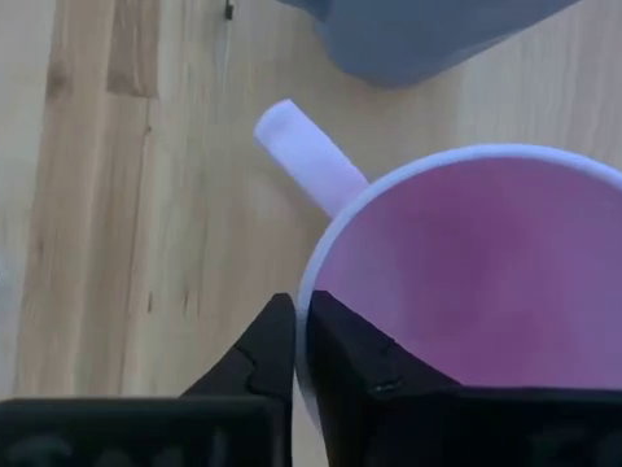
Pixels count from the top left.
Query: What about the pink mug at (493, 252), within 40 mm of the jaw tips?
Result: No.
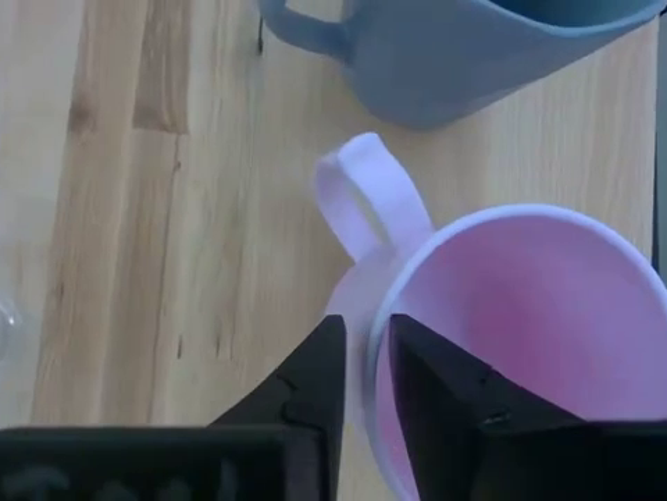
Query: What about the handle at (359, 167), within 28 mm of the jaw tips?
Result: No.
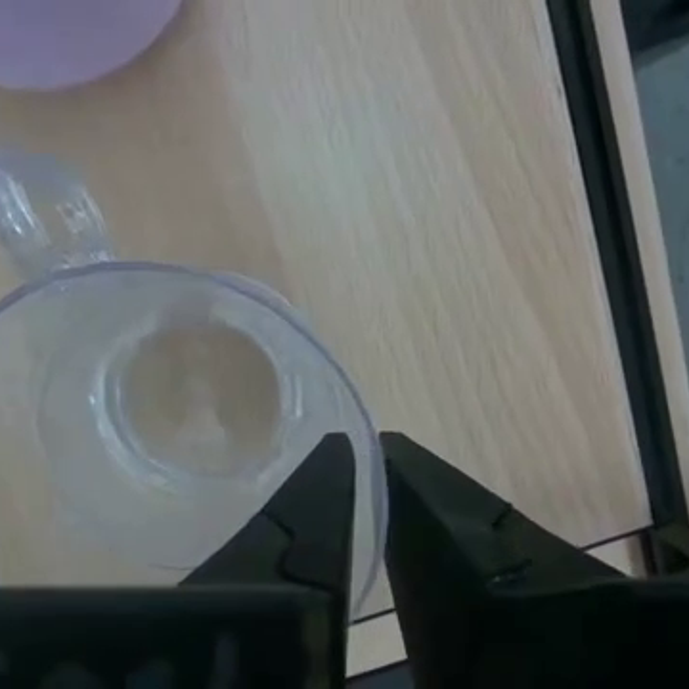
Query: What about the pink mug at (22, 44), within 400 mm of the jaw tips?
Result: Yes.
